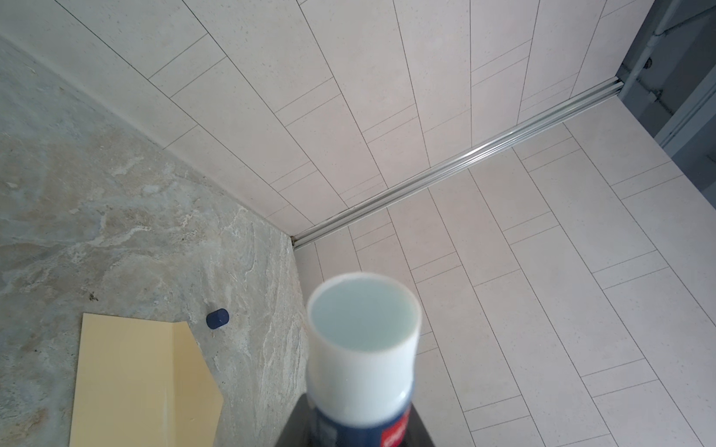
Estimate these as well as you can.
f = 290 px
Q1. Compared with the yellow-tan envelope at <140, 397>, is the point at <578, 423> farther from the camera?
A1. yep

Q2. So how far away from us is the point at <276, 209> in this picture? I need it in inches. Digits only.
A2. 31.6

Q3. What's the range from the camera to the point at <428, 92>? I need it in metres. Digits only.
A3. 0.644

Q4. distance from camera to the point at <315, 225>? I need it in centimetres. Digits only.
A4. 91.9

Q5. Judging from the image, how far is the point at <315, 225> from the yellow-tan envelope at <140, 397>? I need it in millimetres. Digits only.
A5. 637

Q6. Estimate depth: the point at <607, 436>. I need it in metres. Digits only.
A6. 0.558

